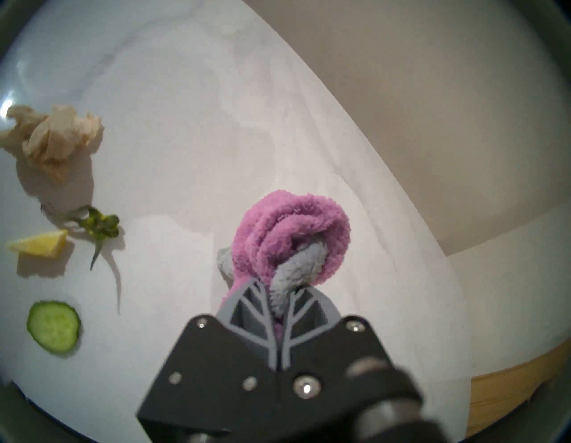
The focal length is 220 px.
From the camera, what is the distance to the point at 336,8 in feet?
1.85

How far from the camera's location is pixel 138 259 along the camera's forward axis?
5.13 inches

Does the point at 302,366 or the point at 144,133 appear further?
the point at 144,133

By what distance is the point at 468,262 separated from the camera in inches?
32.73

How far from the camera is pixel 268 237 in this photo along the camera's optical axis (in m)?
0.10

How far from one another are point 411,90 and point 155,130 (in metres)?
0.78

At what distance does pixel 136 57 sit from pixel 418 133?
2.679ft

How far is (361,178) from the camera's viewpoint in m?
0.45

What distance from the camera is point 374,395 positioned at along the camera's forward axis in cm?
4.2

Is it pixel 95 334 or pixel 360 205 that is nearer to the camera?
pixel 95 334

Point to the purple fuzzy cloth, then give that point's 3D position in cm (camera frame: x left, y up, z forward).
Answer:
[290, 229], at (-0.4, -0.4, 9.7)

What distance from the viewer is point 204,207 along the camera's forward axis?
0.587ft

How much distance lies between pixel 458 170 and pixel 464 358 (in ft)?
2.05

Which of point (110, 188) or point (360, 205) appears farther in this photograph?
point (360, 205)

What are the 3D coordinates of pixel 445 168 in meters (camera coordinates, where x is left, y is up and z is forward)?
(-0.595, 0.186, 0.722)

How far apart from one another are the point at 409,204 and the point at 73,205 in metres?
0.75

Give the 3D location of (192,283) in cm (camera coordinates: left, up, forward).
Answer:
(6.3, -4.4, 14.7)

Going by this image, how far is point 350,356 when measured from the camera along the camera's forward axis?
57 mm
